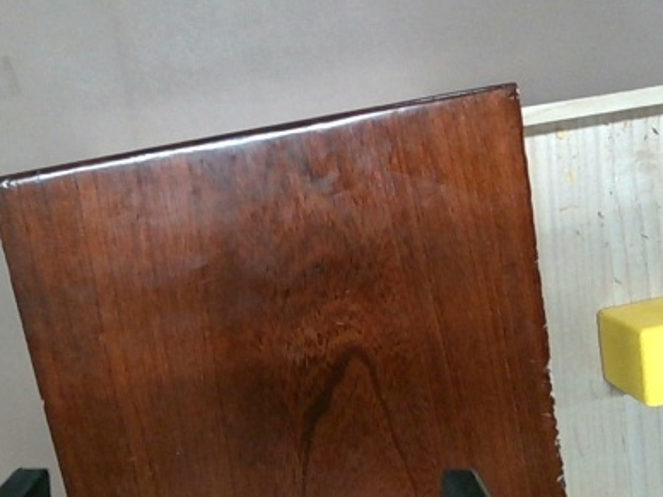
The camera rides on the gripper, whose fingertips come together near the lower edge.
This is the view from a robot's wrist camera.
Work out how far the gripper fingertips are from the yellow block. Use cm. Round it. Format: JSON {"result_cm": 32}
